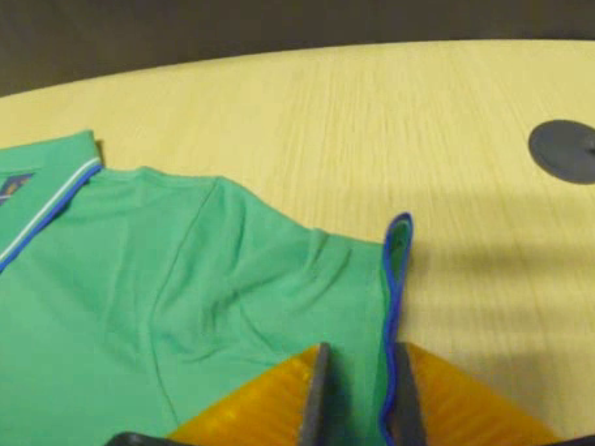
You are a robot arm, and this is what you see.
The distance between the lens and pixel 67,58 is 32.3 centimetres.
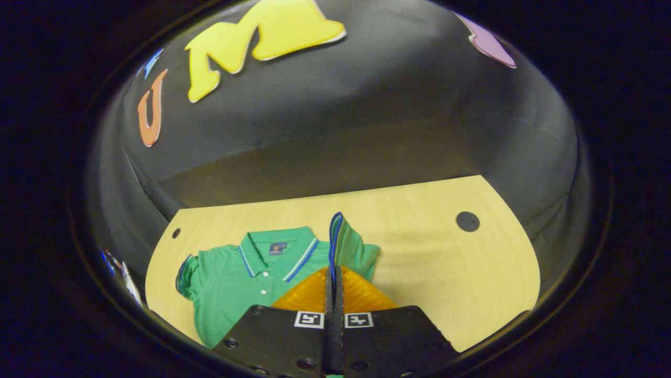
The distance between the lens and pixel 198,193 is 40.1 centimetres.
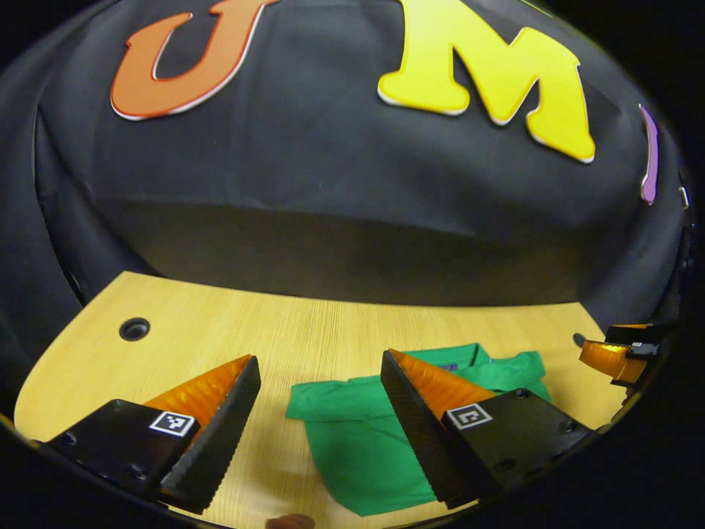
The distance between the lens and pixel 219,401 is 7.8 centimetres.
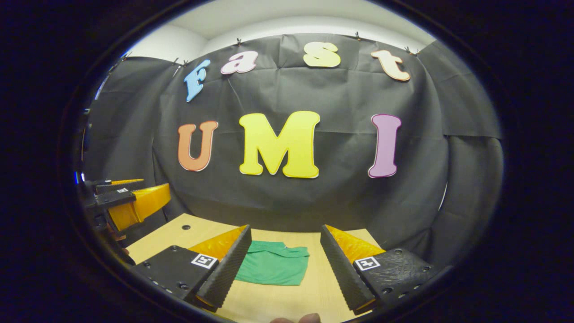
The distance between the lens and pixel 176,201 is 68.9 centimetres.
